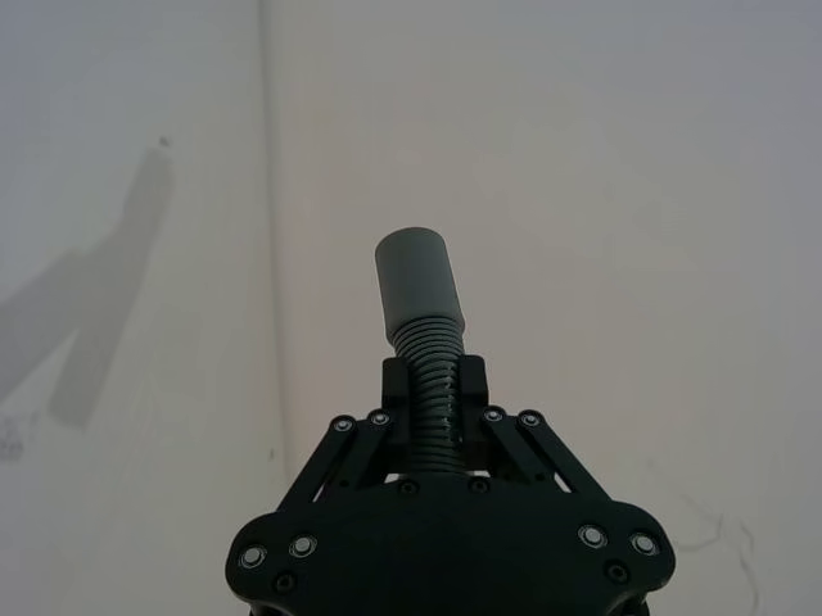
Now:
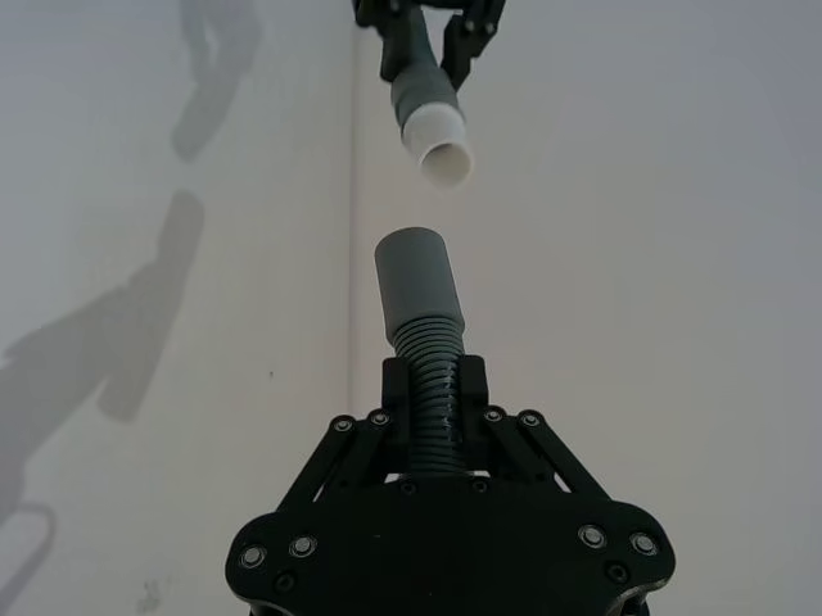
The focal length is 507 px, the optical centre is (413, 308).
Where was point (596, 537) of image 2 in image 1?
on the gripper
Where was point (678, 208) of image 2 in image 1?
out of view
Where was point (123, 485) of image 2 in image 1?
out of view
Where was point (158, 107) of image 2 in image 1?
out of view
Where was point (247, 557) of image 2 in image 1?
on the gripper
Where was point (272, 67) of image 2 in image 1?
out of view
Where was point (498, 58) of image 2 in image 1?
out of view
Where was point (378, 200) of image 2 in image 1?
out of view
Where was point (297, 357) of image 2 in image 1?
[209, 106]
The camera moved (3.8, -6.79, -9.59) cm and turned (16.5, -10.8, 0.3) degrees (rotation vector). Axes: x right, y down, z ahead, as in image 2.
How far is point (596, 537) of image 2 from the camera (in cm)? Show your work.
Same point in image 1: it moves with the camera, so can't triangulate
Estimated depth: about 10.3 cm
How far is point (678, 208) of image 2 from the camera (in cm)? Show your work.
Same point in image 1: out of view, so can't triangulate
Estimated depth: about 58.9 cm
